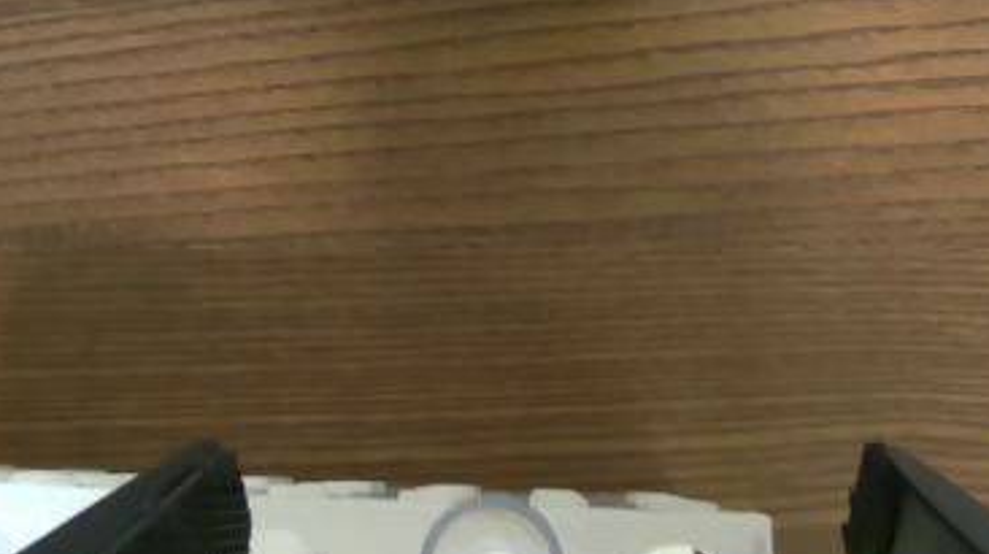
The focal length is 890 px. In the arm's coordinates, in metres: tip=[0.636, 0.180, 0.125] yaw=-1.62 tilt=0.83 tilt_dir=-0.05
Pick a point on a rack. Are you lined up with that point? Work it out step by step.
Rack: pixel (576, 525)
Spot straight below the gripper: (545, 506)
Offset right in the image ≈ 0.005 m
Offset up in the image ≈ -0.003 m
Image right, in the arm's axes = (cos(yaw), sin(yaw)) = (cos(-1.62), sin(-1.62)) = (-0.049, -0.999)
Image up, in the arm's axes = (-sin(yaw), cos(yaw)) = (0.999, -0.049)
Move = offset right × image right + offset up × image up = 0.005 × (-0.049, -0.999) + (-0.003) × (0.999, -0.049) = (-0.003, -0.005) m
New position = tip + move = (0.636, 0.180) + (-0.003, -0.005) = (0.633, 0.175) m
Distance to move = √((-0.003)² + (-0.005)²) = 0.006 m
Lined up (within 0.02 m)? 0.006 < 0.02, so yes
